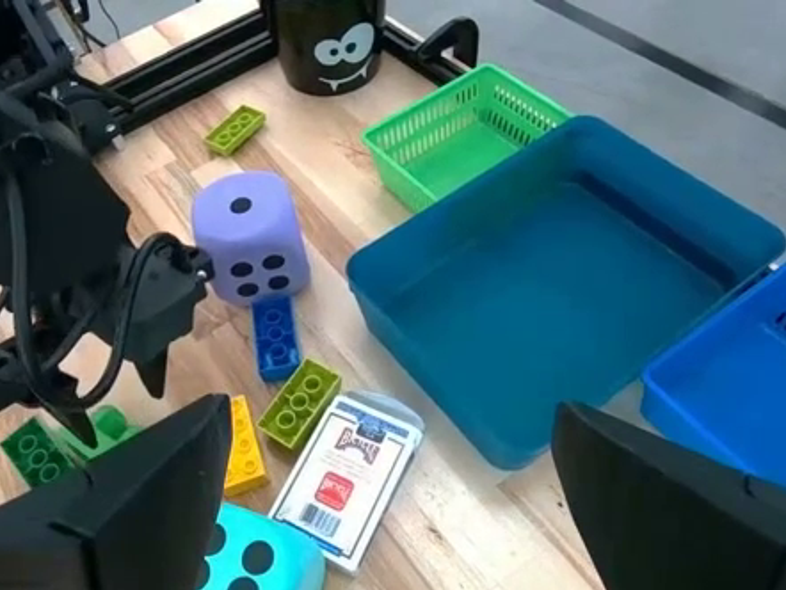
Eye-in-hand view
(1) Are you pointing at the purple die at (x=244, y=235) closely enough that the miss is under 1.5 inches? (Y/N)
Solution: N
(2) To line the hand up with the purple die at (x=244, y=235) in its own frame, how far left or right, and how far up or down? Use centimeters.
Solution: 8.1 to the left, 3.4 down
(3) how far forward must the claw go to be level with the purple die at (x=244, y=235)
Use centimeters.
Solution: 32.2
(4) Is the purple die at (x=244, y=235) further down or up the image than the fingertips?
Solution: up
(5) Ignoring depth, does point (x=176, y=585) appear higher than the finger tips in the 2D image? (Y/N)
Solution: N
